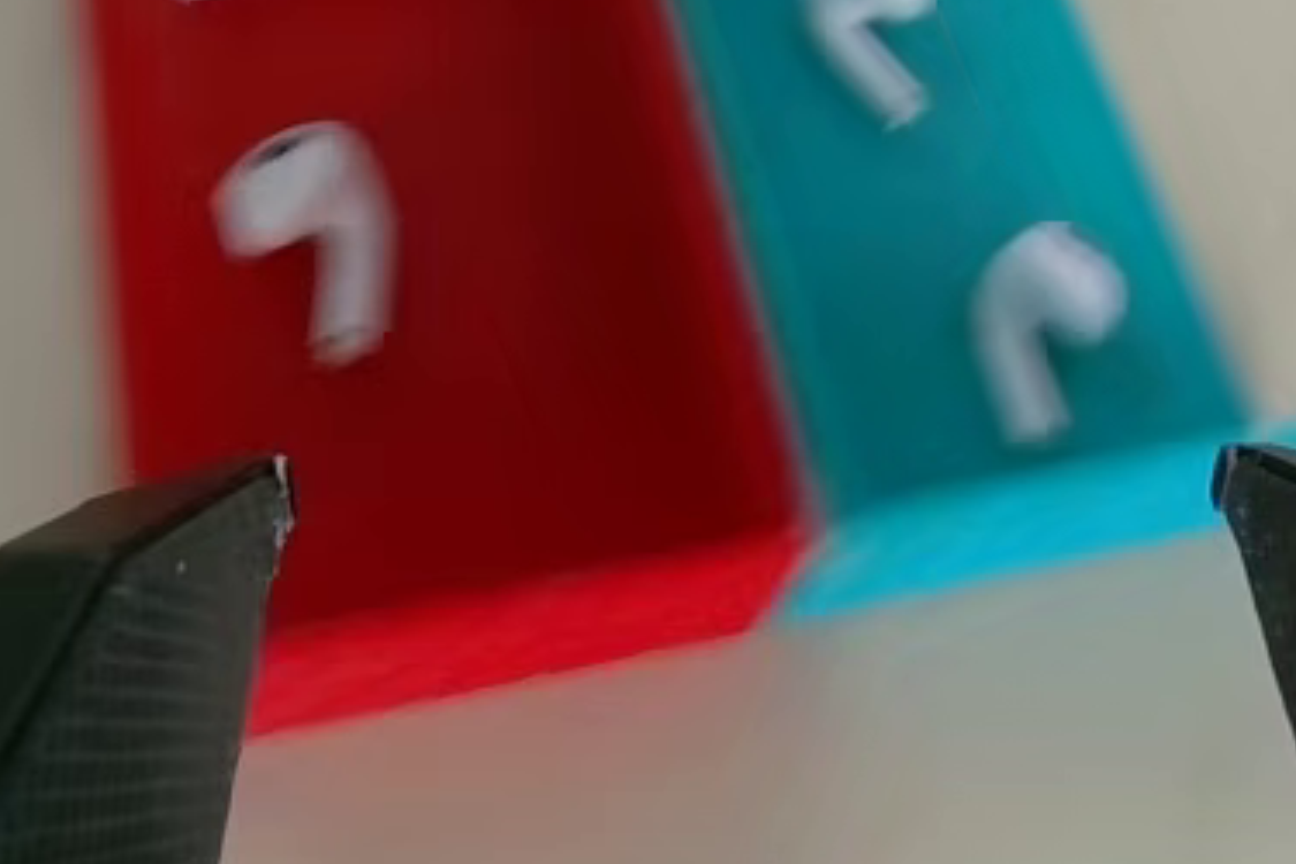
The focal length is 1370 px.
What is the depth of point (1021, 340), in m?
0.219
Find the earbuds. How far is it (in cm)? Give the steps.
Position in the image: (302, 216)
Edge pixels: (252, 149), (391, 303)
Apparent size = sqrt((391 - 252)^2 + (303 - 149)^2) = 207 px
Actual size ≈ 3.4 cm
Depth = focal length * actual size / apparent size = 1370 * 3.4 / 207 = 22.5 cm
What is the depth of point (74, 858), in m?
0.065
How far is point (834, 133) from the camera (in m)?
0.241
